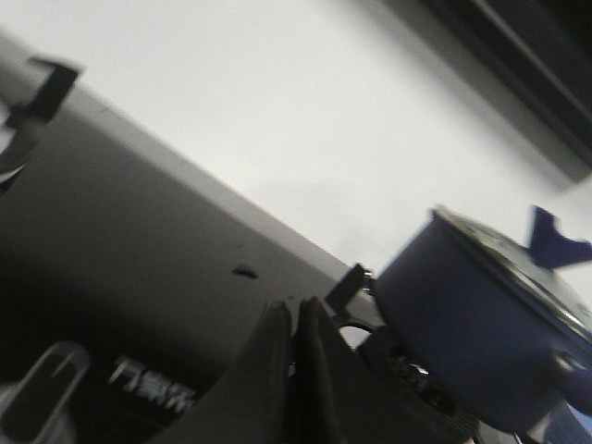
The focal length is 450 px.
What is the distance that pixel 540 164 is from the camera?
0.619 metres

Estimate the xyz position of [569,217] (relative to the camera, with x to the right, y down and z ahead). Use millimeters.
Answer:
(388, 20, 655)

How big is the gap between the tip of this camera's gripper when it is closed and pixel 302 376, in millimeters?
20

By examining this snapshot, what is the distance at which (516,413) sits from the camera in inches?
11.80

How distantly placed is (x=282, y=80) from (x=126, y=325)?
0.358 metres

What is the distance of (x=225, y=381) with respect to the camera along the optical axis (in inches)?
2.99

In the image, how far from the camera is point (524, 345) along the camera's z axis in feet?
0.935

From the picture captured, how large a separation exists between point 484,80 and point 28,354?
550 mm

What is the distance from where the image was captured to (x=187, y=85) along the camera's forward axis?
0.524m

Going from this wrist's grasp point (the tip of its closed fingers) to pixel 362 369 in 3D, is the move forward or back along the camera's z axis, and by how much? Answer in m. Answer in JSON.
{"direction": "back", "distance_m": 0.035}

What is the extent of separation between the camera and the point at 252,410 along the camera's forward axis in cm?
6.8

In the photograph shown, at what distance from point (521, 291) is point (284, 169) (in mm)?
344

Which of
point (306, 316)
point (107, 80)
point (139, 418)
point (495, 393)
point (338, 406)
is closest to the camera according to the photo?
point (338, 406)

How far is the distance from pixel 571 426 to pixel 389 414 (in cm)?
48.0

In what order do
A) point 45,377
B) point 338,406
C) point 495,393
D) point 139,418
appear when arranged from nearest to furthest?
point 338,406 < point 45,377 < point 139,418 < point 495,393

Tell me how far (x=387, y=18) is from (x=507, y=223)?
329 mm

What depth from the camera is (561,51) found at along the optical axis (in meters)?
0.531

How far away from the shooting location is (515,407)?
0.297m

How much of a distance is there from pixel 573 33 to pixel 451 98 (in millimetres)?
150

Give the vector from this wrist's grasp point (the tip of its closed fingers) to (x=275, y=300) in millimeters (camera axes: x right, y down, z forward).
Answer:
(-18, 51, 280)

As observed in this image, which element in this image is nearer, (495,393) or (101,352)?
(101,352)

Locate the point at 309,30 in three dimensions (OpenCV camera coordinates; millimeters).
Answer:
(15, -196, 518)

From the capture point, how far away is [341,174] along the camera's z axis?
0.586 meters

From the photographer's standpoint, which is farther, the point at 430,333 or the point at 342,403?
the point at 430,333

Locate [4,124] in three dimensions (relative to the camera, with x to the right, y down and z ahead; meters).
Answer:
(-0.202, -0.055, 0.318)

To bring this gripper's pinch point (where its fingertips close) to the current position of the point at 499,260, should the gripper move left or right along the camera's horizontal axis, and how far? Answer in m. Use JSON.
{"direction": "right", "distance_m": 0.131}

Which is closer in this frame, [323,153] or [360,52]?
[360,52]
